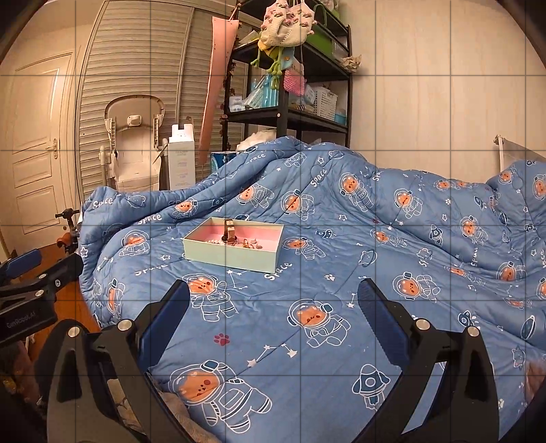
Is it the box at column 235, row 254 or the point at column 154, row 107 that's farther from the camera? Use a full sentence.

Between the box at column 235, row 254 and the point at column 154, row 107, the greater distance from the camera belongs to the point at column 154, row 107.

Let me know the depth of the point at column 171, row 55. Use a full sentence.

The camera sees the point at column 171, row 55 at a depth of 121.3 centimetres.

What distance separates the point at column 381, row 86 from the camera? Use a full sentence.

The range from the camera to the point at column 381, row 86 is 115.2 centimetres.

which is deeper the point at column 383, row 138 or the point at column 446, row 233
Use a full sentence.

Ranking the point at column 383, row 138 and the point at column 446, row 233 by depth, the farther comes out as the point at column 383, row 138.

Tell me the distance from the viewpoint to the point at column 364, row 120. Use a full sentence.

The point at column 364, row 120 has a depth from the camera of 134.1 centimetres.

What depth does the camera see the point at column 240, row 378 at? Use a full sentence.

The camera's distance to the point at column 240, row 378 comes out to 18.5 centimetres.

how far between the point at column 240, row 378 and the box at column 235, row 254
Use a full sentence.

Going straight from the point at column 240, row 378 to the box at column 235, row 254 covers 24.5 centimetres.

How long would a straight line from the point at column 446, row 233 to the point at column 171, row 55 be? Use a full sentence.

Measured in 3D, the distance from the point at column 446, row 233 to the point at column 171, row 55 is 213.0 centimetres.

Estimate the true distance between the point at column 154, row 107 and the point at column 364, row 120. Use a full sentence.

The Euclidean distance from the point at column 154, row 107 to the point at column 364, row 120 measures 158.5 centimetres.

